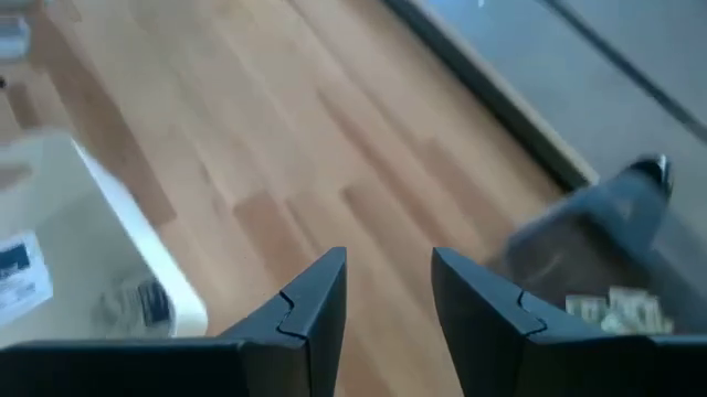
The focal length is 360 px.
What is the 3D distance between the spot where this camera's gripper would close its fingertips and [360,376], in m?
0.218

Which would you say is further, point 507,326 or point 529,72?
point 529,72

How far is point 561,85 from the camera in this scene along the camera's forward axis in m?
1.496

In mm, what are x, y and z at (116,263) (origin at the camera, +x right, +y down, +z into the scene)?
(-211, 55, 309)

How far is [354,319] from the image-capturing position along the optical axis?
0.304 m

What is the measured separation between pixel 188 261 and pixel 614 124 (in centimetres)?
165.5

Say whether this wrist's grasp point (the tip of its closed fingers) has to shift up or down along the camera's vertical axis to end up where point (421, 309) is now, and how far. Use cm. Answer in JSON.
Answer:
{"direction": "down", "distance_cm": 7.5}

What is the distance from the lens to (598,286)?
31.3 cm

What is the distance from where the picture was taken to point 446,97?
389 millimetres

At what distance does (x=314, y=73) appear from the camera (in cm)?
39.5

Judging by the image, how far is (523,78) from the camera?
150.4 centimetres

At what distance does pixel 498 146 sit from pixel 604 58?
1601 mm

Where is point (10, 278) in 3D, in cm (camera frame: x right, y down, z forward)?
(-19.1, 4.3, 19.6)

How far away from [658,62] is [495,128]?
5.675ft

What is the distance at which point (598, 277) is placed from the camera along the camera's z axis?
316 mm

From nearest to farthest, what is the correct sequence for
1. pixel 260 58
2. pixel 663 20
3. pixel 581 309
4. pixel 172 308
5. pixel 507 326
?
pixel 507 326 < pixel 172 308 < pixel 581 309 < pixel 260 58 < pixel 663 20

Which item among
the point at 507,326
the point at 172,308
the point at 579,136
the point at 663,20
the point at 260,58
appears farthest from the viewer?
the point at 663,20

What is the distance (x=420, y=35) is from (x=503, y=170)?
0.186m

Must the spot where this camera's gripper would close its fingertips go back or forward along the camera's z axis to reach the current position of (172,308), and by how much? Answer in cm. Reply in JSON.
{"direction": "forward", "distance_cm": 12.4}

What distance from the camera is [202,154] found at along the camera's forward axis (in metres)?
0.354

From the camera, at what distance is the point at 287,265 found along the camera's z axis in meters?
0.318

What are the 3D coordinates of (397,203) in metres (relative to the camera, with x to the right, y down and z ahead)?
(0.035, 0.004, 0.343)

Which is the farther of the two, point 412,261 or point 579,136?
point 579,136

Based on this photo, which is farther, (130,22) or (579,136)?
(579,136)

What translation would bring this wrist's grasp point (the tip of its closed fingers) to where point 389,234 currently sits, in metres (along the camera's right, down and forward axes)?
(0.016, 0.013, 0.223)

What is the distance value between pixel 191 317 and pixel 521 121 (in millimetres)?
345

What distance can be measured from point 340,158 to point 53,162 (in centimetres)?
23.4
